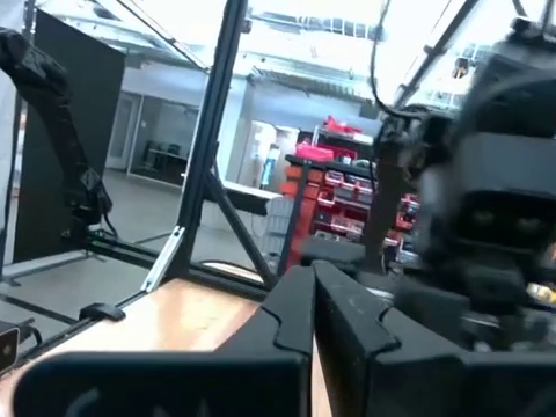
The spot at pixel (121,138) sits 4.96 meters from the camera.
The estimated depth of the spot at pixel (243,118) from the camera is 4.98 meters.
From the camera, the spot at pixel (229,131) is more distant than the spot at pixel (97,87) by 2.32 meters.
The spot at pixel (294,168) lies at roughly 2.73 meters from the camera.
